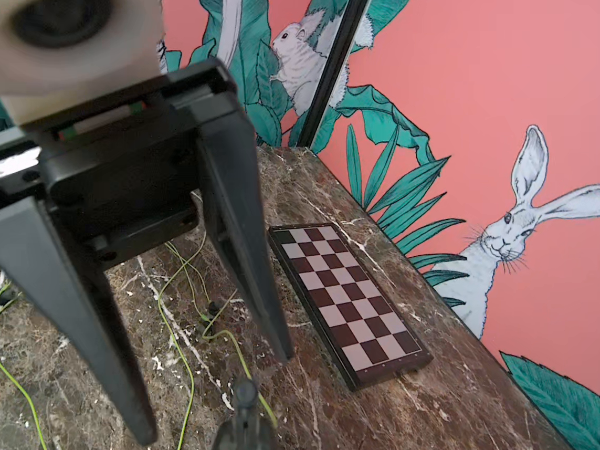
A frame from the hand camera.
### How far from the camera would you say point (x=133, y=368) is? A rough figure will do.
4 in.

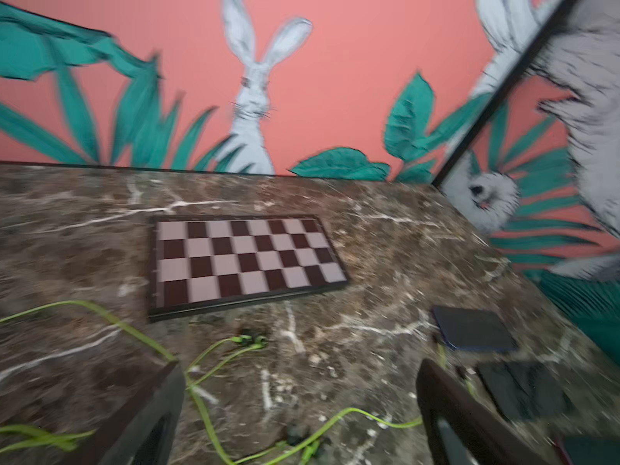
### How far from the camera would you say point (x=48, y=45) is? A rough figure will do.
13 in.

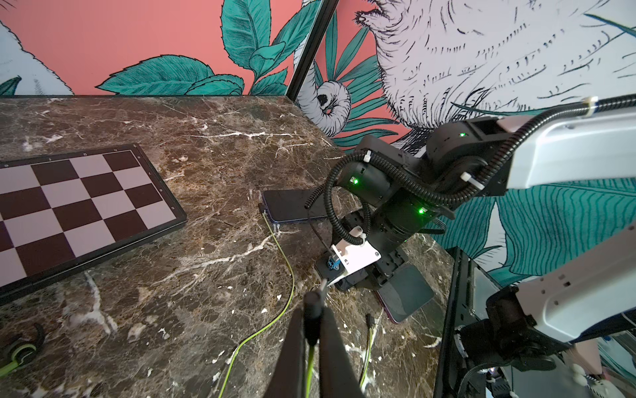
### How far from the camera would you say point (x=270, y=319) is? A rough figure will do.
12 in.

